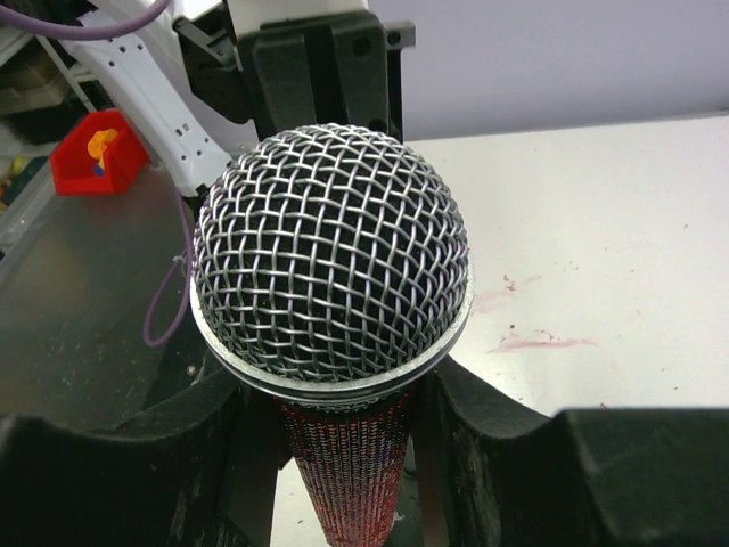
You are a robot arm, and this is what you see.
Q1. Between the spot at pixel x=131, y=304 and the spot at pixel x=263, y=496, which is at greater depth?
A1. The spot at pixel x=131, y=304

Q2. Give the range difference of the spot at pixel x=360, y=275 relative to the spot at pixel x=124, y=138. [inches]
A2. -28.5 in

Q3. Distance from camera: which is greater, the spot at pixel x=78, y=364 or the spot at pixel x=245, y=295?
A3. The spot at pixel x=78, y=364

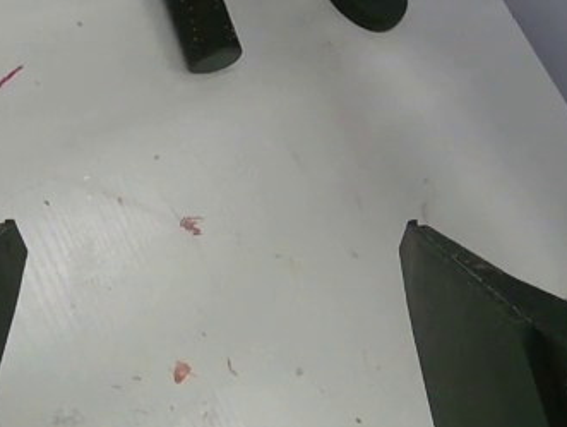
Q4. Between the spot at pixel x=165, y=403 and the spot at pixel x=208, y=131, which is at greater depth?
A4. The spot at pixel x=208, y=131

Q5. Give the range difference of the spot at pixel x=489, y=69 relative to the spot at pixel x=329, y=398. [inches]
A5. 11.0 in

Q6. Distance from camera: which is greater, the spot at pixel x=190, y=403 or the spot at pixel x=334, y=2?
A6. The spot at pixel x=334, y=2

